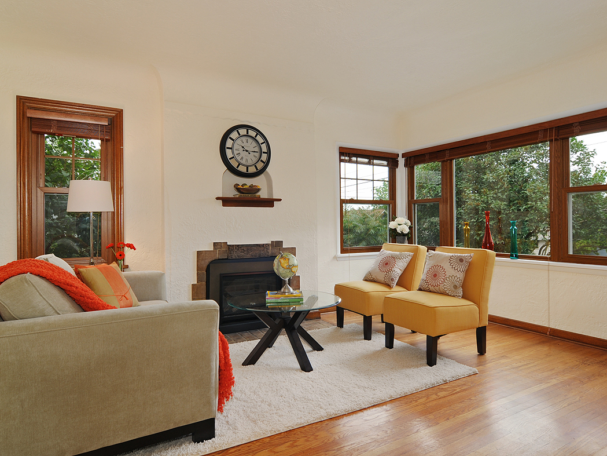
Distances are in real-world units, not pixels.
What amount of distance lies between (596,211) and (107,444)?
13.3 ft

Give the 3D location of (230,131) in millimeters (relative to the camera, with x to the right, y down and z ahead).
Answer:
(-746, -984, 4060)

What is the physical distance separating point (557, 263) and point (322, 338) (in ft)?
7.62

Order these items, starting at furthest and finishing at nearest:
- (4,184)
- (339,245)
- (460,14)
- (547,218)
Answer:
1. (339,245)
2. (547,218)
3. (4,184)
4. (460,14)

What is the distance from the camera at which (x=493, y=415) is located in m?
2.15

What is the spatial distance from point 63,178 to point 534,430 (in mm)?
4007

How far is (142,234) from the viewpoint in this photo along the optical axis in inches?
150

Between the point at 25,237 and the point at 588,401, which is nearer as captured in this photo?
the point at 588,401

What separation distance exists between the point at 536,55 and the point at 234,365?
360 cm

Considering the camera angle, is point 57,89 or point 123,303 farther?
point 57,89

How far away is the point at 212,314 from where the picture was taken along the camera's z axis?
1839 mm

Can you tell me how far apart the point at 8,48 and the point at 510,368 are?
4697 millimetres

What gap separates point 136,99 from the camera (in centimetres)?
383

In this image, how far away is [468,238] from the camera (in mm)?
4638

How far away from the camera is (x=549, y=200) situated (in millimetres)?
3852

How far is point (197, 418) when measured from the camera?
185 cm

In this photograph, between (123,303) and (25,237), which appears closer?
(123,303)

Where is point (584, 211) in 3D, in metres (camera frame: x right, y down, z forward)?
(2.57, -0.15, 3.60)

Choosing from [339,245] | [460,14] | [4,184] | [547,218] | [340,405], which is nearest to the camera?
[340,405]

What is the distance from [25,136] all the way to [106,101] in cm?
73

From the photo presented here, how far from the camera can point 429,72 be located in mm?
3842

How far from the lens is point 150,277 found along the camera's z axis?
3262mm

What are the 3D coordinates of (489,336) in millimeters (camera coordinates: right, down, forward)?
(1774, 1033, 3757)
